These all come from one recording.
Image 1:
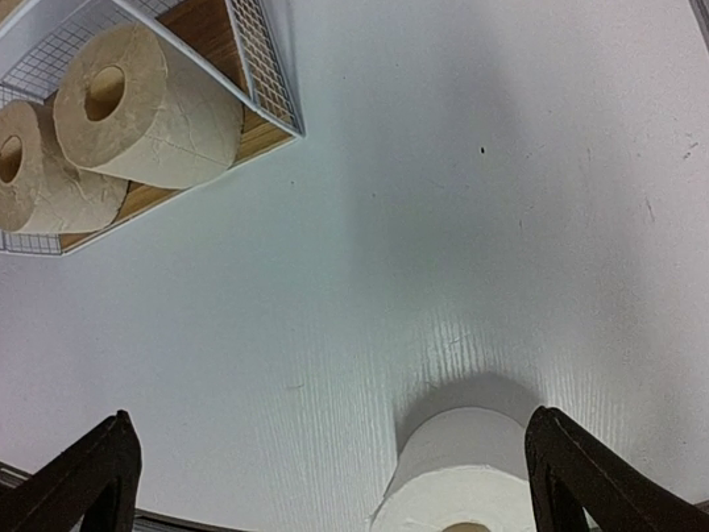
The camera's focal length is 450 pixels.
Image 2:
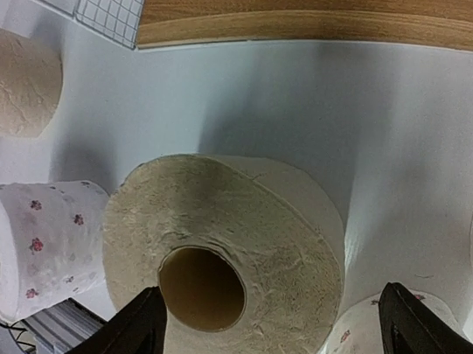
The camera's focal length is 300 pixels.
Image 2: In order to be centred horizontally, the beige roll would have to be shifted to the right.
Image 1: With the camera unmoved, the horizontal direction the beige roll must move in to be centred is right.
